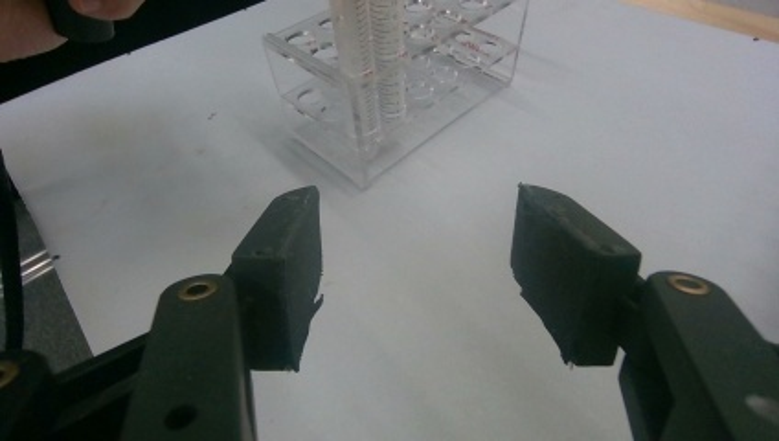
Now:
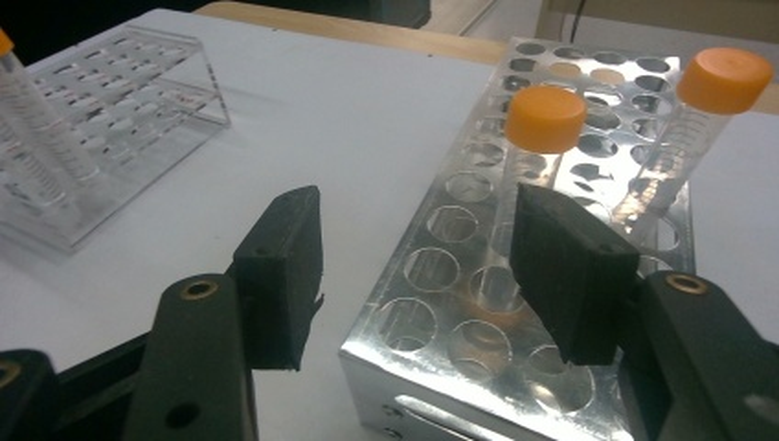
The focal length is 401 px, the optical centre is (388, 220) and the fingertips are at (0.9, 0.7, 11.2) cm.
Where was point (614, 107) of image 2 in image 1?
out of view
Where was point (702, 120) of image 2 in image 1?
out of view
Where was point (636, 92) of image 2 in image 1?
out of view
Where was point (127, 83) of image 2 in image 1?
[458, 20]
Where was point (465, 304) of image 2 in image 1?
out of view
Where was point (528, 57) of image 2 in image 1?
out of view
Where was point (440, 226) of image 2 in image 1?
out of view
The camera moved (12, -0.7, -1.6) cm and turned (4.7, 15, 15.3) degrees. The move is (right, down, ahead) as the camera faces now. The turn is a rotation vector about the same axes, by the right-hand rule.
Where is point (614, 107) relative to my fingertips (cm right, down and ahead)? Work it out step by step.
In image 1: out of view, so can't triangulate
Estimated depth ~ 20.5 cm
Right of the camera = (x - centre x) * depth / focal length = (614 - 388) * 20.5 / 401 = 11.6 cm
Down from the camera = (y - centre y) * depth / focal length = (107 - 220) * 20.5 / 401 = -5.8 cm
Offset = (right, down, depth) - fingertips = (11.6, -5.8, 20.5) - (0.9, 0.7, 11.2) = (10.7, -6.5, 9.3) cm
Between the fingers? no
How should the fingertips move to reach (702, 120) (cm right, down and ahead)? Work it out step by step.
In image 1: out of view, so can't triangulate
Estimated depth ~ 12.5 cm
Right of the camera = (x - centre x) * depth / focal length = (702 - 388) * 12.5 / 401 = 9.8 cm
Down from the camera = (y - centre y) * depth / focal length = (120 - 220) * 12.5 / 401 = -3.1 cm
Offset = (right, down, depth) - fingertips = (9.8, -3.1, 12.5) - (0.9, 0.7, 11.2) = (8.9, -3.8, 1.3) cm
Between the fingers? no
